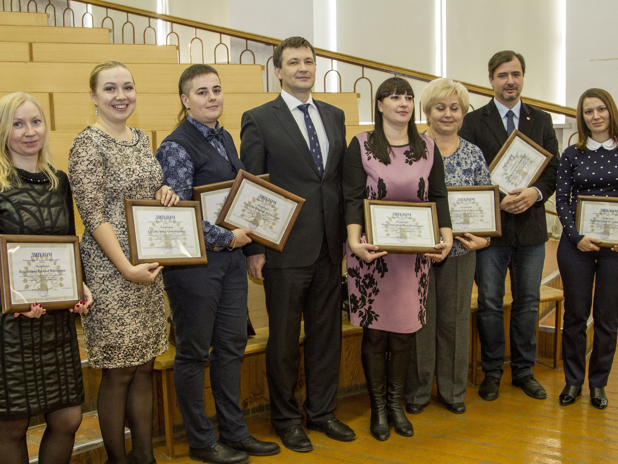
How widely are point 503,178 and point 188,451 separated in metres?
1.81

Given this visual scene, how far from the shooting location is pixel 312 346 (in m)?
2.34

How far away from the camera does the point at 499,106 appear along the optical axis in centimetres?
277

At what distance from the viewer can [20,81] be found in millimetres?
4050

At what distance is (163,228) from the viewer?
1.78 m

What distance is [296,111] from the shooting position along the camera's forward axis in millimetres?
2256

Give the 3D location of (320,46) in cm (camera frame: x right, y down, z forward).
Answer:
(14, -224, 691)

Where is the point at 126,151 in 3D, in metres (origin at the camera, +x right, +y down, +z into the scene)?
(-0.58, -0.26, 1.81)

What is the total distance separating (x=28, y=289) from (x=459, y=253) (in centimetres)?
172

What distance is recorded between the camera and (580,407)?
2621mm

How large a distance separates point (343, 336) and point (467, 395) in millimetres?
679

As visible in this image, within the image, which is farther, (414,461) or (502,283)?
(502,283)

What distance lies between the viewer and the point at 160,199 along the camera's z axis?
1819 millimetres

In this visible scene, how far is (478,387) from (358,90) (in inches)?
180

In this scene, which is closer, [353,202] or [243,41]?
[353,202]

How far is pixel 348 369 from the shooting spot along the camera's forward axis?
2906 millimetres

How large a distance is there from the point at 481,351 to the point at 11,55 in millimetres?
4326

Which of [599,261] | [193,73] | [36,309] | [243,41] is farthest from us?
[243,41]

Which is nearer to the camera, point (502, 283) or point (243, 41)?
point (502, 283)

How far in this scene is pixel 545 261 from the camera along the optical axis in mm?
4982

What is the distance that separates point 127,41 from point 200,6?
1223 mm

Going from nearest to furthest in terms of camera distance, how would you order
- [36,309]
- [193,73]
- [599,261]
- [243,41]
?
[36,309]
[193,73]
[599,261]
[243,41]

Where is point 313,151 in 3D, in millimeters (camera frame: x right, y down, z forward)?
(17, -314, 2217)
